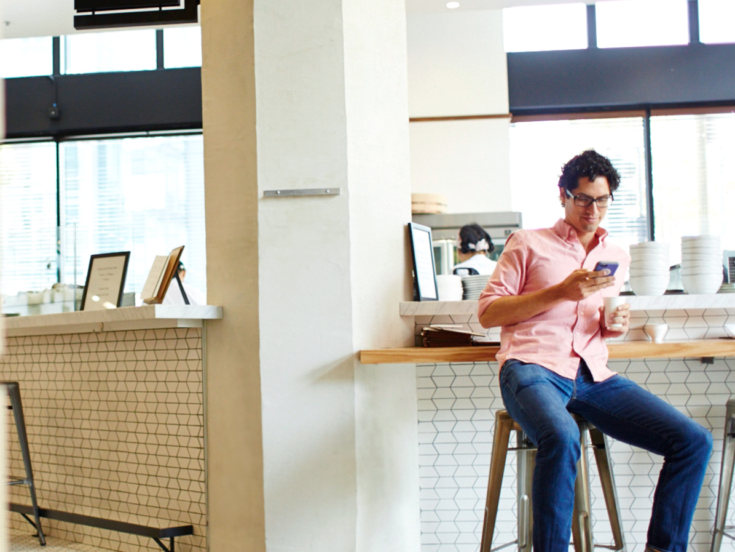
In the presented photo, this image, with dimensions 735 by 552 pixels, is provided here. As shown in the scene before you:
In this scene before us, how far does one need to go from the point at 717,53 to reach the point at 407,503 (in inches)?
203

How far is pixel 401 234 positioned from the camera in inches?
120

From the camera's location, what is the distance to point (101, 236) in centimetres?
707

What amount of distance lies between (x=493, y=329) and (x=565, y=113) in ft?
13.3

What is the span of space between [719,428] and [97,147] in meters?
5.88

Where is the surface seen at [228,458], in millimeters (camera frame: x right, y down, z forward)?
(-514, 672, 2846)

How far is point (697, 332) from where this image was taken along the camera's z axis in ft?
9.71

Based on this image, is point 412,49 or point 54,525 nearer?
point 54,525

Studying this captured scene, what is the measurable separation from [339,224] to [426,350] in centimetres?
54

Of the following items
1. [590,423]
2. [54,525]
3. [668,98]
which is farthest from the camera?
[668,98]

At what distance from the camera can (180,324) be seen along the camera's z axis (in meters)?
2.85

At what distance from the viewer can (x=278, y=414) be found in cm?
273

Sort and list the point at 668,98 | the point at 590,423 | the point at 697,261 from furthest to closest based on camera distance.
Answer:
1. the point at 668,98
2. the point at 697,261
3. the point at 590,423

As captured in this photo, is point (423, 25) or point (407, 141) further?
point (423, 25)

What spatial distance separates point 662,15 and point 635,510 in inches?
199

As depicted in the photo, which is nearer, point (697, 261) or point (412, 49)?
point (697, 261)

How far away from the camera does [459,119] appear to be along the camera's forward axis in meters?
6.45

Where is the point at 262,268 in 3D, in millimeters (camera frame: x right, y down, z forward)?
(-376, -29, 2753)

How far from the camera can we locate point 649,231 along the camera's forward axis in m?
6.52

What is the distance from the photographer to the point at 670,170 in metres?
6.56

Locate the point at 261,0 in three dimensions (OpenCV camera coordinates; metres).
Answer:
(-0.39, -1.00, 2.81)

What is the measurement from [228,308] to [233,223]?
1.05 ft

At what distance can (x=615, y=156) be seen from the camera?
6.59 meters
